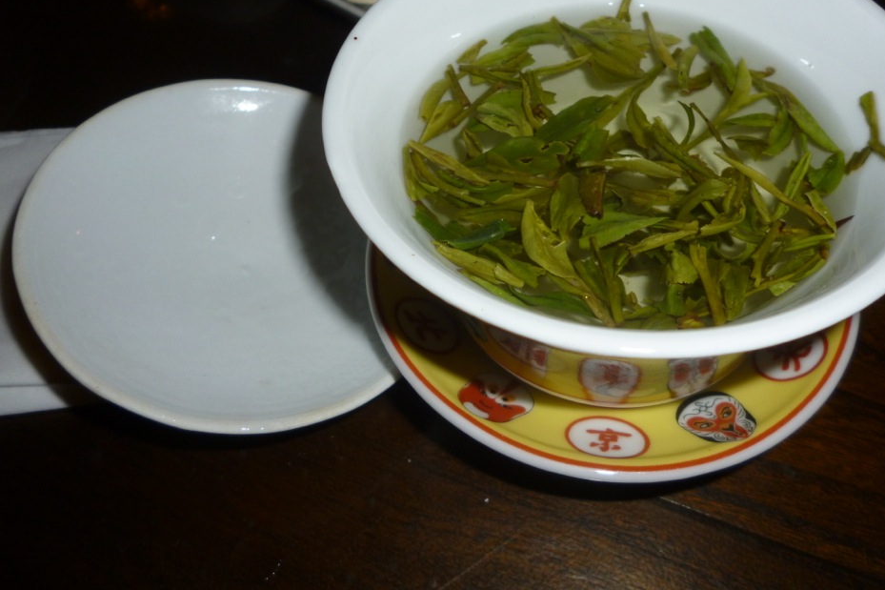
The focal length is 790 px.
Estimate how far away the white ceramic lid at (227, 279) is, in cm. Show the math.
Opposite edges: (11, 257), (365, 257)
True span ≈ 8.4 cm
Apparent span = 365 - 11 = 354 px
Distance from the camera = focal length * true span / apparent span = 790 * 8.4 / 354 = 18.7 cm
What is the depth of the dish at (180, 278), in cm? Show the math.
Opposite edges: (11, 256), (365, 256)
True span ≈ 8.4 cm
Apparent span = 365 - 11 = 354 px
Distance from the camera = focal length * true span / apparent span = 790 * 8.4 / 354 = 18.7 cm
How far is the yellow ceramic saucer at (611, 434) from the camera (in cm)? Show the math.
Opposite edges: (368, 299), (846, 370)
True span ≈ 11.2 cm
Apparent span = sqrt((846 - 368)^2 + (370 - 299)^2) = 483 px
Distance from the camera = focal length * true span / apparent span = 790 * 11.2 / 483 = 18.3 cm
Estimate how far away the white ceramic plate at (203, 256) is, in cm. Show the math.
Opposite edges: (11, 251), (366, 251)
True span ≈ 8.4 cm
Apparent span = 366 - 11 = 355 px
Distance from the camera = focal length * true span / apparent span = 790 * 8.4 / 355 = 18.7 cm
